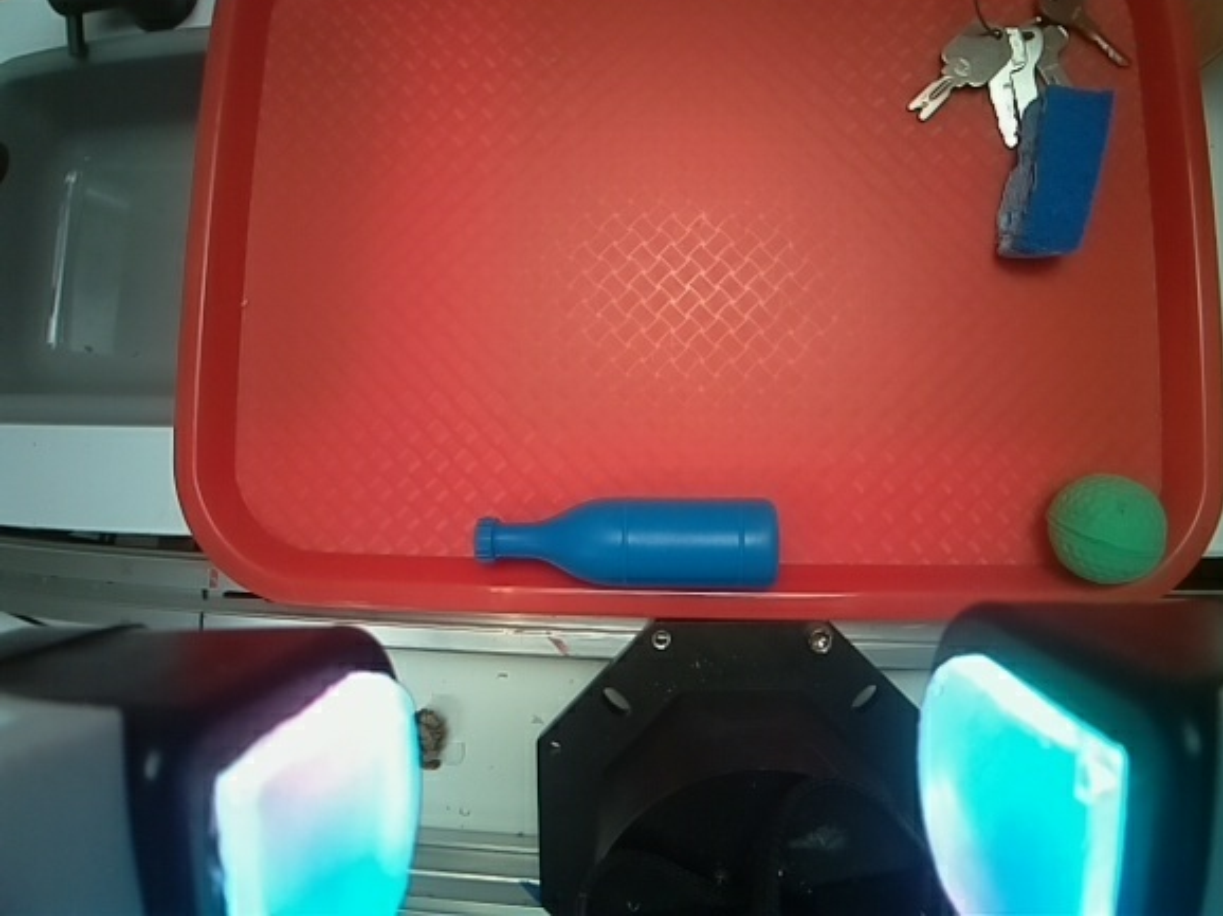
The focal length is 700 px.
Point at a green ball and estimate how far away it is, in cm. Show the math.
Pixel: (1109, 527)
Endpoints: (1048, 529), (1166, 529)
Size in pixels = 1166 - 1048 = 118 px
Real size ≈ 4.5 cm
Distance from the camera = focal length × real size / size in pixels = 700 × 4.5 / 118 = 26.7 cm
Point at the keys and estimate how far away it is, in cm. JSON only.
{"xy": [1018, 53], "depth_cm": 28.4}
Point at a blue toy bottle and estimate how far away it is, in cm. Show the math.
Pixel: (631, 540)
Endpoints: (475, 544), (777, 544)
Size in pixels = 777 - 475 = 302 px
Real size ≈ 11.7 cm
Distance from the camera = focal length × real size / size in pixels = 700 × 11.7 / 302 = 27.1 cm
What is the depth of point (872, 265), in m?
0.29
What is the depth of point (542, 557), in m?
0.27
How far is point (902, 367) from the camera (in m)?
0.28
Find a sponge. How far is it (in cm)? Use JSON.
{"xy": [1056, 172], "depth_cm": 26.4}
